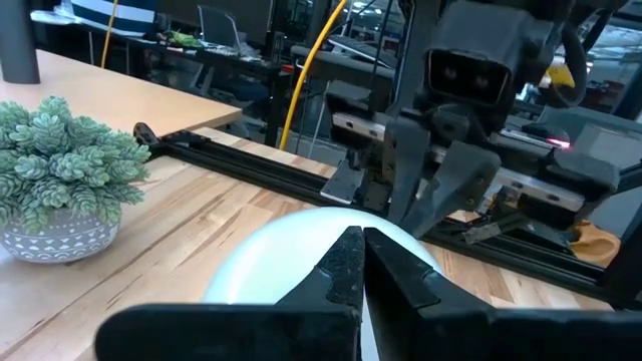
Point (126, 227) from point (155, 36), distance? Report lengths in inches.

around 81.7 inches

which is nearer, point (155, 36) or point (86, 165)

point (86, 165)

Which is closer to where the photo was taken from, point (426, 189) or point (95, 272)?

point (426, 189)

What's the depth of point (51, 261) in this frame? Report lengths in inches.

around 11.2 inches

